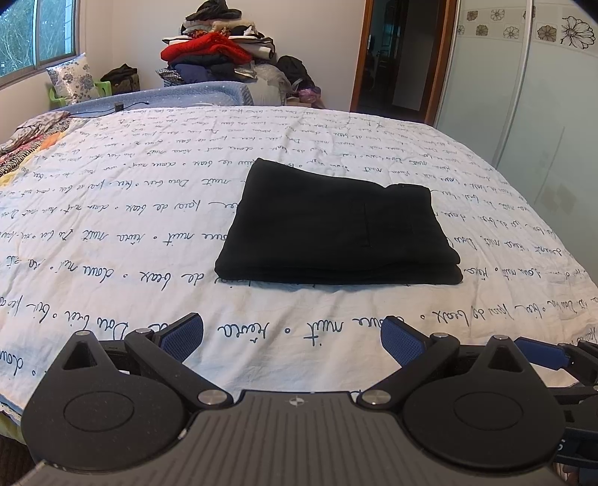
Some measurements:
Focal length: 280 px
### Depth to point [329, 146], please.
The depth of point [329, 146] is 21.5 inches.

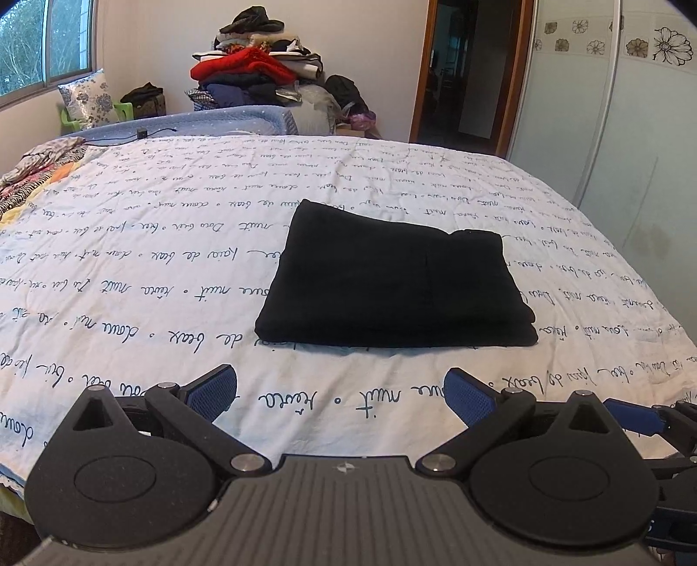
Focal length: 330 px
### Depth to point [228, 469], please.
The depth of point [228, 469] is 2.3 inches.

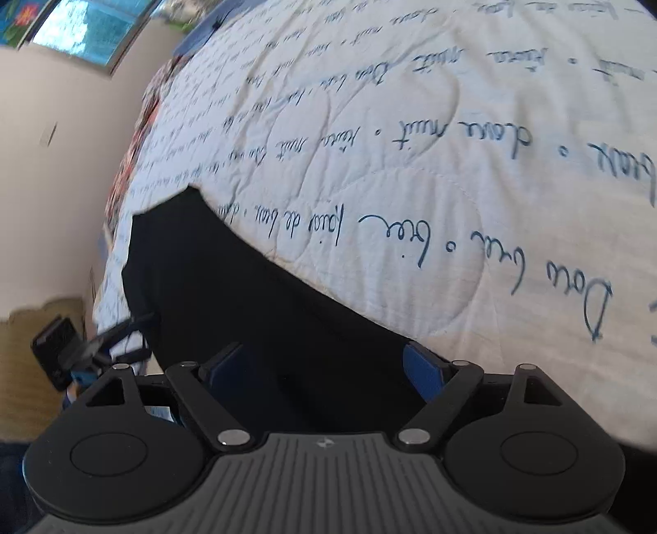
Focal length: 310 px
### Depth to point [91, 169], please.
The depth of point [91, 169] is 66.0 inches.

